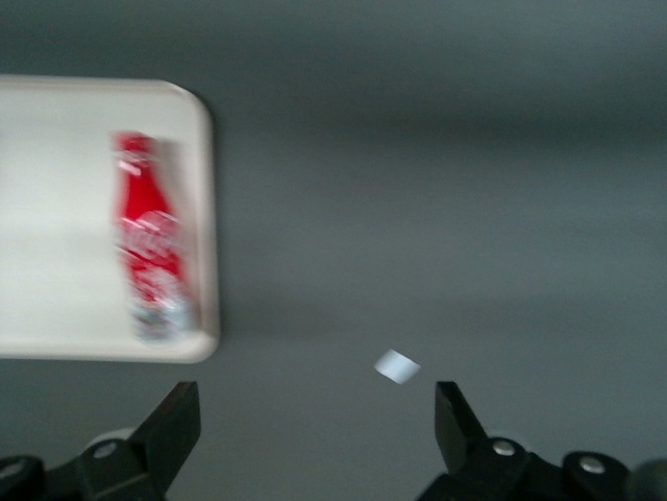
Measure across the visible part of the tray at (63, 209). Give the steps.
Physical span ≈ 27.0 cm
Edges: (109, 79), (109, 360)
Apparent span = 360 - 79 = 281 px
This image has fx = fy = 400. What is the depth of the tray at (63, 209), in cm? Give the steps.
Depth = focal length * physical span / apparent span = 400 * 27.0 / 281 = 38.4 cm
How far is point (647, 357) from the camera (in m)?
0.423
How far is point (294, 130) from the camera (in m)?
0.373
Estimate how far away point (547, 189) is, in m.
0.386
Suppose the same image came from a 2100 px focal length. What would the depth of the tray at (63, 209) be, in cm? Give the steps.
Depth = focal length * physical span / apparent span = 2100 * 27.0 / 281 = 201.8 cm
